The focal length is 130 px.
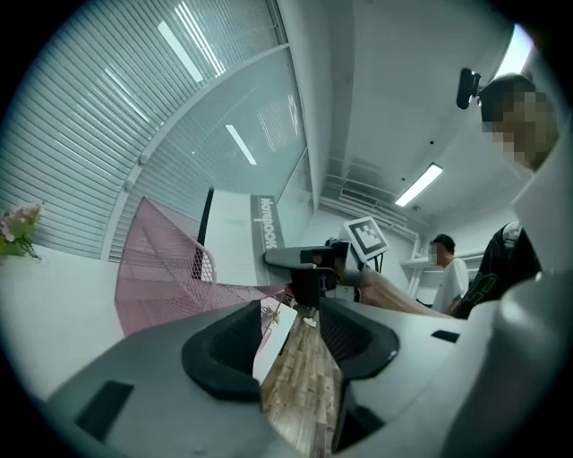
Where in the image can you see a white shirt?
(448, 267)

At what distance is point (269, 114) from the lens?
75.2cm

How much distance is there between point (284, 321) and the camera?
65.5 cm

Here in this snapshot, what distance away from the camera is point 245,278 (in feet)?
0.607

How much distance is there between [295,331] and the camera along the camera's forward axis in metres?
1.903

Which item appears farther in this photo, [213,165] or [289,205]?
[289,205]

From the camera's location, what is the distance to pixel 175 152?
15.41 inches

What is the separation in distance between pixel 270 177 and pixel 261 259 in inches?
41.05

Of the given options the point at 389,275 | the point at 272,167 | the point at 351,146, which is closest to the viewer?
the point at 272,167

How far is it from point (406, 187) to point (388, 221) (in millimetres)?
904

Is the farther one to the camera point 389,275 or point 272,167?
point 389,275

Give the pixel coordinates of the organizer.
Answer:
(158, 260)

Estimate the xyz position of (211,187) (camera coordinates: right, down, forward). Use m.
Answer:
(-0.402, -0.233, 0.631)

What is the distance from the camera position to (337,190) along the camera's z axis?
3.458 m

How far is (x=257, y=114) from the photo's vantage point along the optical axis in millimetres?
672

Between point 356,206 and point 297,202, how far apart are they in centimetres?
186.2

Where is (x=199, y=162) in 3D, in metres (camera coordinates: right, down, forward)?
(-0.408, -0.318, 0.509)

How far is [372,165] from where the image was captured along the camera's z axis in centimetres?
234.1

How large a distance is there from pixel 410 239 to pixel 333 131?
3237mm

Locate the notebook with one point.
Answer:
[241, 237]
